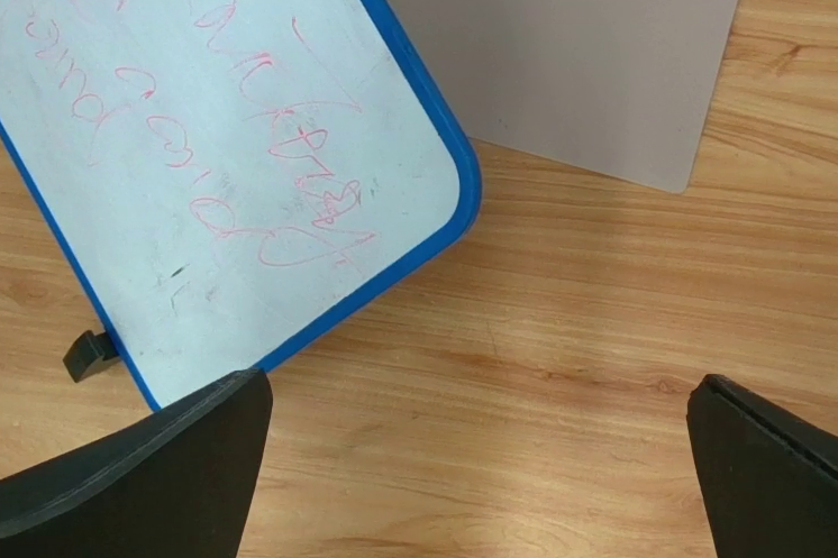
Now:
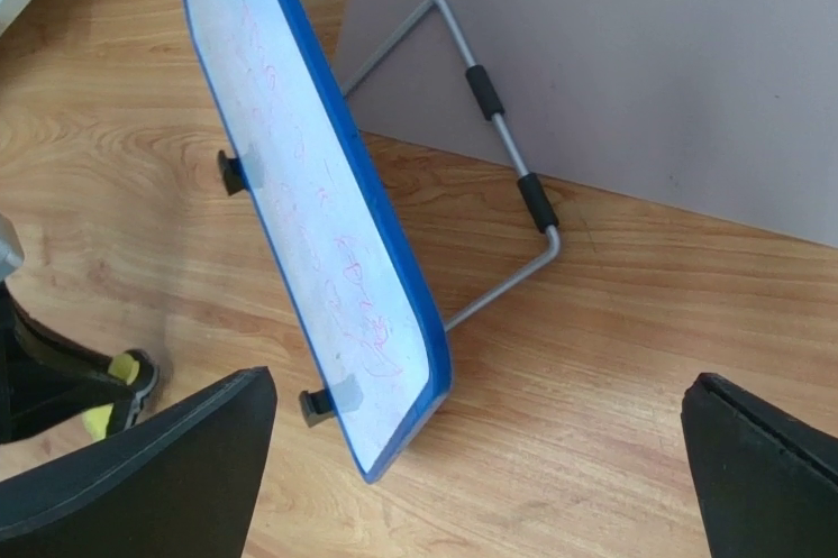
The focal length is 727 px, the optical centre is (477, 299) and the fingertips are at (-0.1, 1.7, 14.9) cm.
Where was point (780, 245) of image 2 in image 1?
[588, 179]
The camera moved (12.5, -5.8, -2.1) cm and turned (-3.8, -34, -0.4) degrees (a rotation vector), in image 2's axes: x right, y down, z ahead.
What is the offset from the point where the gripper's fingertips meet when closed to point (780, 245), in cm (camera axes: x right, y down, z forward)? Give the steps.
Same point in image 1: (588, 179)
Lens distortion: small
Without the rotation = (588, 179) rotated by (3.8, 34, 0.4) degrees = (1157, 79)
Shift in x = 1157 - 780 = 377 px
Pixels from centre = 1157 - 477 = 680 px
Depth = (focal length × move right - pixels from centre × move ahead) / shift = (727 × 12.5 - 680 × (-2.1)) / 377 = (9087.5 - (-1428)) / 377 = 10515.5 / 377 = 27.9 cm
Right of the camera = (x - centre x) × depth / focal length = (780 - 477) × 27.9 / 727 = 11.6 cm
Down from the camera = (y - centre y) × depth / focal length = (245 - 299) × 27.9 / 727 = -2.1 cm
From the fingertips = (right, down, depth) - fingertips = (11.6, -2.1, 27.9) - (-0.1, 1.7, 14.9) = (11.7, -3.8, 13.0) cm
Would closing now pinch that exact spot? no
